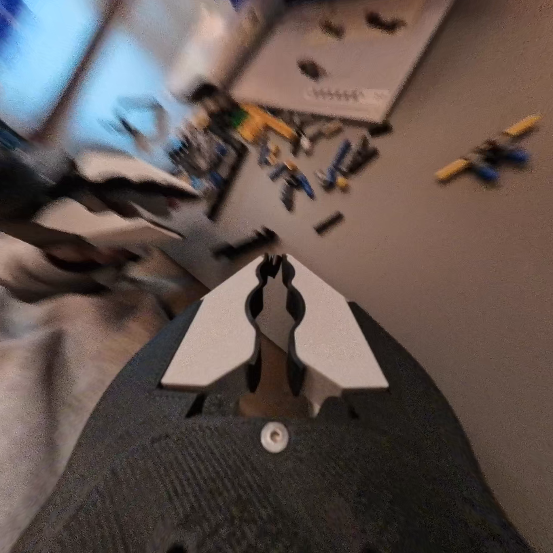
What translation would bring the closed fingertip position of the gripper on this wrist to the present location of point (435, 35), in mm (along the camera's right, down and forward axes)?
(125, -174, 29)

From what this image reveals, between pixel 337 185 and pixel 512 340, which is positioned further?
pixel 337 185

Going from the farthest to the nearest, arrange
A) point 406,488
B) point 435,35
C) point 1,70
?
point 1,70 > point 435,35 > point 406,488

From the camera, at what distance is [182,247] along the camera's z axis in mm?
264

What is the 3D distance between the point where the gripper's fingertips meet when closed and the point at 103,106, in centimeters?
57.7

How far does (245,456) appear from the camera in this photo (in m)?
0.047

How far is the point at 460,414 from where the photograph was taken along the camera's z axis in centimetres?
12.9

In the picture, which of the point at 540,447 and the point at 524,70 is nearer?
the point at 540,447

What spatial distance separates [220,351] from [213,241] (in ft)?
0.612

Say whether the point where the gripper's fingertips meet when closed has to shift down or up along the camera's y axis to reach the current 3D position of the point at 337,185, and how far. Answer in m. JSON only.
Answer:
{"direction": "up", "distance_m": 0.061}

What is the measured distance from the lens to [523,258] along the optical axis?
130 mm

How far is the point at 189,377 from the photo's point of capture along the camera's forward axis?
0.216 ft

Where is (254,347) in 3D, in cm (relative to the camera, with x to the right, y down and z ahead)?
(-0.7, 2.3, 7.5)

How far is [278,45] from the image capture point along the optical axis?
257mm

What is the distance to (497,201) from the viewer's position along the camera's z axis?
141mm

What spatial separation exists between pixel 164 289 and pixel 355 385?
0.878 ft

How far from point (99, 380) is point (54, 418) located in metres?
0.031

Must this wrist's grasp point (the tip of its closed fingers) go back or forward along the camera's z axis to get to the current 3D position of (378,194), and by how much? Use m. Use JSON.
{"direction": "forward", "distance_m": 0.023}

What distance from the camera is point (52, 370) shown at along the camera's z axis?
183 millimetres

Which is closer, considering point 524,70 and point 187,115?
point 524,70

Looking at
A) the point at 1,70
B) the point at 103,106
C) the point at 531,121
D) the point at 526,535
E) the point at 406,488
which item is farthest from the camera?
the point at 1,70

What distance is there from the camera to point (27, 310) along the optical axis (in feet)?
0.804

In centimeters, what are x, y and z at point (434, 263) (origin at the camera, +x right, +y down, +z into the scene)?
(10.1, -0.8, 14.9)

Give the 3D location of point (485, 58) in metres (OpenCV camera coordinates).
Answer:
(0.145, -0.151, 0.161)

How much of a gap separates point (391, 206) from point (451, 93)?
0.091 metres

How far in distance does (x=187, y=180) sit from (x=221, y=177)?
0.173ft

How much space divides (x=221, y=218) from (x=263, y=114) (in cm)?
11.7
